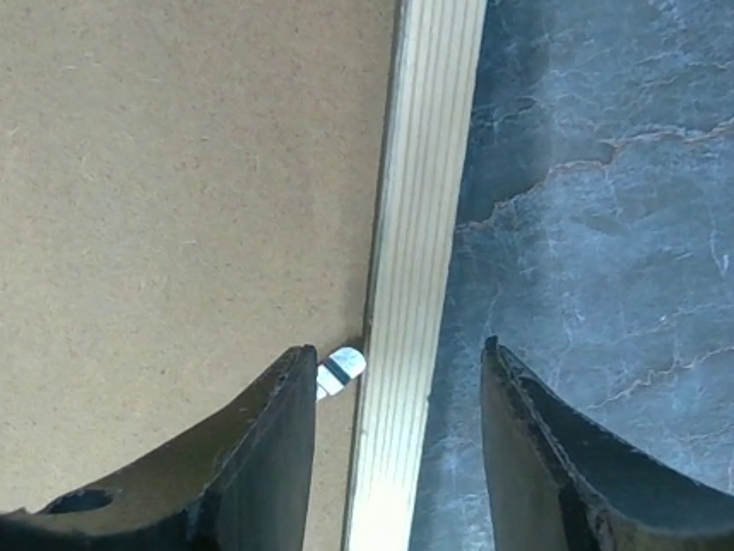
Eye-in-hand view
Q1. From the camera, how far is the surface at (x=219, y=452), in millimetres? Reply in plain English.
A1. Measured from the camera, the surface at (x=219, y=452) is 90mm away.

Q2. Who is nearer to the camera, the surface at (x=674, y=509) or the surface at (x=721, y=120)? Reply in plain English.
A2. Of the surface at (x=674, y=509) and the surface at (x=721, y=120), the lower depth value goes to the surface at (x=674, y=509).

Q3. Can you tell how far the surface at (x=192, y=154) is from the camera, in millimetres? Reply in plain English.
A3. The surface at (x=192, y=154) is at a depth of 160mm.

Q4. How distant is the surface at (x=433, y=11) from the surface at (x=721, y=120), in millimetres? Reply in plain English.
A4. The straight-line distance between the surface at (x=721, y=120) and the surface at (x=433, y=11) is 70mm.

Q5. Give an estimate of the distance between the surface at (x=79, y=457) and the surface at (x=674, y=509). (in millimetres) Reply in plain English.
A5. Straight-line distance, the surface at (x=79, y=457) to the surface at (x=674, y=509): 161mm.

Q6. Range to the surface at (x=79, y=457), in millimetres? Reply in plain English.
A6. The surface at (x=79, y=457) sits 190mm from the camera.

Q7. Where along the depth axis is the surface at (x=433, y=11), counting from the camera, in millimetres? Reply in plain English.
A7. The picture puts the surface at (x=433, y=11) at a depth of 141mm.

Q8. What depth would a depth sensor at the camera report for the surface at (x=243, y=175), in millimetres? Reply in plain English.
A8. From the lens, the surface at (x=243, y=175) is about 161mm away.

